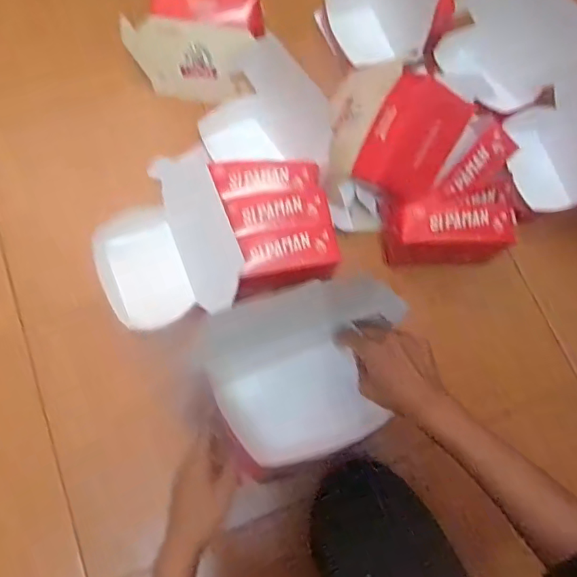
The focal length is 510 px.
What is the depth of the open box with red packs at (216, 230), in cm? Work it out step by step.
Opposite edges: (94, 265), (325, 197)
True span ≈ 37.7 cm
Span in pixels = sqrt((325 - 94)^2 + (265 - 197)^2) = 241 px
Distance = focal length * true span / span in pixels = 510 * 37.7 / 241 = 79.8 cm
